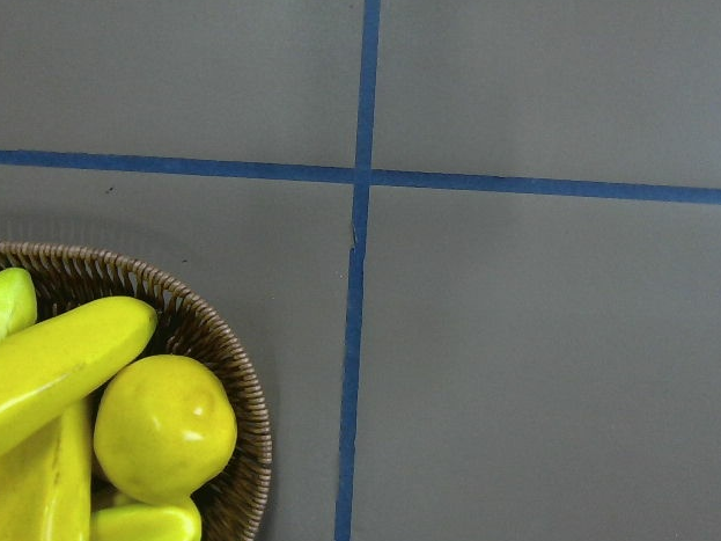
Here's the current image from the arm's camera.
From the camera's viewpoint, the farther of the spot at 487,197 and the spot at 22,481 is the spot at 487,197.
The estimated depth of the spot at 233,108 from the camera is 33.9 centimetres.
In this image, the depth of the spot at 551,336 is roughly 34.6 centimetres.
The distance between the lens and the spot at 281,485 is 33.9 centimetres.
From where the picture was taken, the spot at 244,517 is about 30.1 centimetres away.
